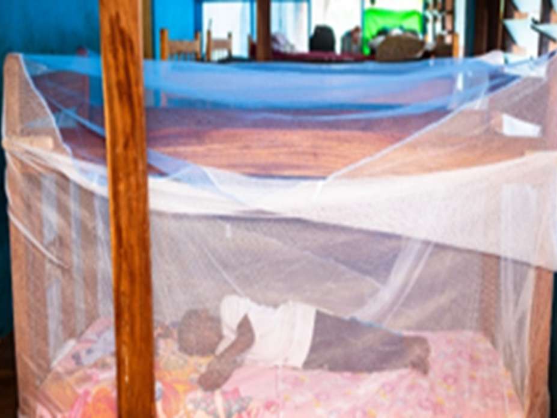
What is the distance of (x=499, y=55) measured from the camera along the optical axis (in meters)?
2.23

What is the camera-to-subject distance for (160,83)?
164 cm

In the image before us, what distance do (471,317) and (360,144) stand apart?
0.52 metres

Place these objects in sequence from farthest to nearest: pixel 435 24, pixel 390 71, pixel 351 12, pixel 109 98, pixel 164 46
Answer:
pixel 351 12 > pixel 435 24 > pixel 164 46 > pixel 390 71 > pixel 109 98

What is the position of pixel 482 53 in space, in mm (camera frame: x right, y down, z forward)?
(1110, -845, 3723)

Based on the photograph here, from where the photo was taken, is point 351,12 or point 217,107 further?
point 351,12

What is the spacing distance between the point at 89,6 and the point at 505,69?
9.11 ft

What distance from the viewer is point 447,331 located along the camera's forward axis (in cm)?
172

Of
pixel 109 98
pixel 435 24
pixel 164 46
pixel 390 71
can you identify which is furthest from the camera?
pixel 435 24

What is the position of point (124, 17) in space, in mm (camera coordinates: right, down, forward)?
(-330, -410, 1465)

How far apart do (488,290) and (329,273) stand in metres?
0.40

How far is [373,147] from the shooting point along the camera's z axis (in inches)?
62.9

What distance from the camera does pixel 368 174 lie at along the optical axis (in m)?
1.58

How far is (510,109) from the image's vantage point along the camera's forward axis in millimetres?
1604

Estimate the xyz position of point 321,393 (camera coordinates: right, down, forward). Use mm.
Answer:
(108, 466, 1735)

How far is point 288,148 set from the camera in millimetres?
1622

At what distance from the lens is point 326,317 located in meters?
1.70

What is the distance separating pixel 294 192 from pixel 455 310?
0.50 meters

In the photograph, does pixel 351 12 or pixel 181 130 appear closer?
pixel 181 130

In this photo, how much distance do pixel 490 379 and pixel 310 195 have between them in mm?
662

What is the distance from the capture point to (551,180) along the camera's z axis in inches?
63.5

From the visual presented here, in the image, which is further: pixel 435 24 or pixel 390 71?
pixel 435 24

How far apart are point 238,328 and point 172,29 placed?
245 inches
